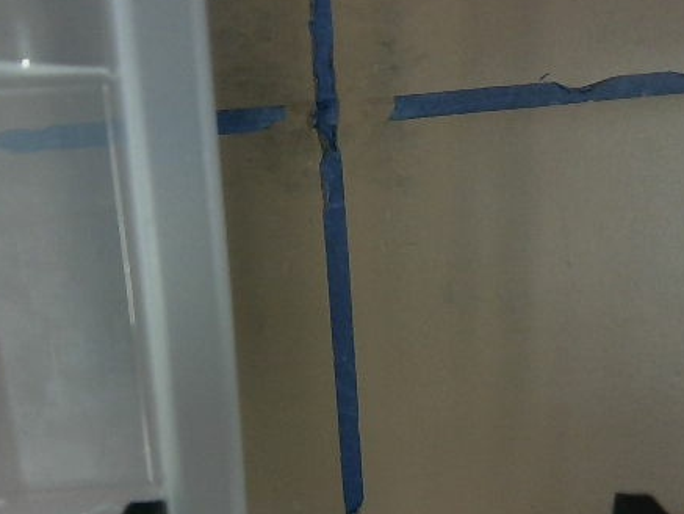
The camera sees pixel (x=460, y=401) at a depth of 0.355 m.
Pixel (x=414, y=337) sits 0.342 m from the camera.
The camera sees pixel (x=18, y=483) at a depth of 0.335 m.
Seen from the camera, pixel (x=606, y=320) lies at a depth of 0.353 m.
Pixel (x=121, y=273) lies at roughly 0.314 m from the camera.
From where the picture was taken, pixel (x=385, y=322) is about 0.338 m away.
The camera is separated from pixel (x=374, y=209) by 0.322 m.
